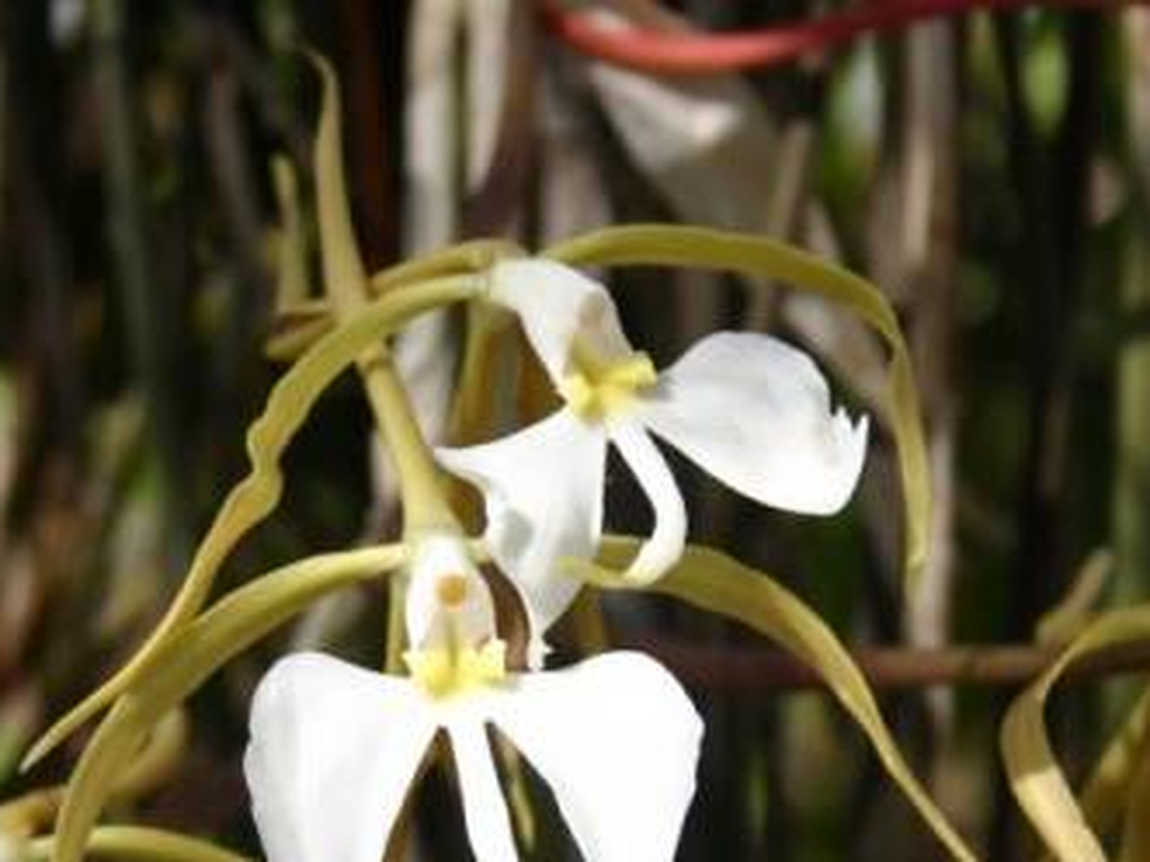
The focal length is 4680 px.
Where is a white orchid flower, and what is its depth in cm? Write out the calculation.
Location: (467, 689)
Edge pixels: (244, 752), (689, 780)
Size in the image = √((689 − 244)² + (780 − 752)²) = 446 px
Physical size ≈ 3.9 cm
Distance from the camera = focal length × physical size ÷ size in the image = 4680 × 3.9 ÷ 446 = 40.9 cm
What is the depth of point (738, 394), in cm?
42.5
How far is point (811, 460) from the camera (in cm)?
42.1
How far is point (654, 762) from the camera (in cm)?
40.8
